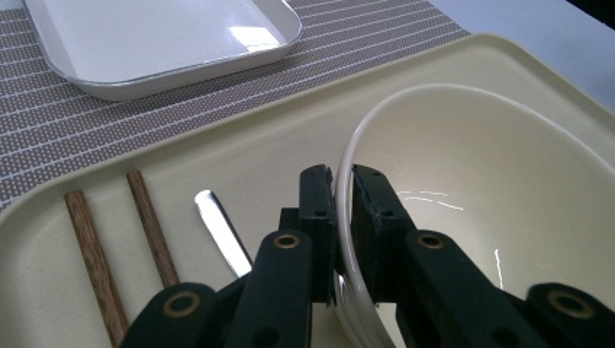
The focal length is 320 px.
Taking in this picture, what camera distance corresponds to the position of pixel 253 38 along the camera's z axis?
225 millimetres

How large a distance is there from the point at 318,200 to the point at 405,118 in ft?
0.275

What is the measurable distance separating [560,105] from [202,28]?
292 millimetres

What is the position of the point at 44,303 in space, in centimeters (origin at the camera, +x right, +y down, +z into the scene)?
(-9.8, 4.8, 11.5)

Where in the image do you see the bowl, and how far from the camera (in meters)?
[492, 180], 0.168 meters

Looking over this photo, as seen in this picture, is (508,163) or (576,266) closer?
(576,266)

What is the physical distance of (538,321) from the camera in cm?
5.5

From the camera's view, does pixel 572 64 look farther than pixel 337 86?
Yes

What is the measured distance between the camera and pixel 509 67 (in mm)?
278

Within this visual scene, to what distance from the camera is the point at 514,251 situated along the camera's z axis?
16.4 cm

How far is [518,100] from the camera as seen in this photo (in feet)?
0.827

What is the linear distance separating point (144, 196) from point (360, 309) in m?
0.109

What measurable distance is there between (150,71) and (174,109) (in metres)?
0.033

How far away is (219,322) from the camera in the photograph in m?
0.059

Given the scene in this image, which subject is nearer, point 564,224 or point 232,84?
point 564,224

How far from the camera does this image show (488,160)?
16.6cm

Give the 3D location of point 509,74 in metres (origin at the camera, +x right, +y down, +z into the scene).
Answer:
(0.174, -0.086, 0.271)

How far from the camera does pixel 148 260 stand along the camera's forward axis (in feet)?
0.430
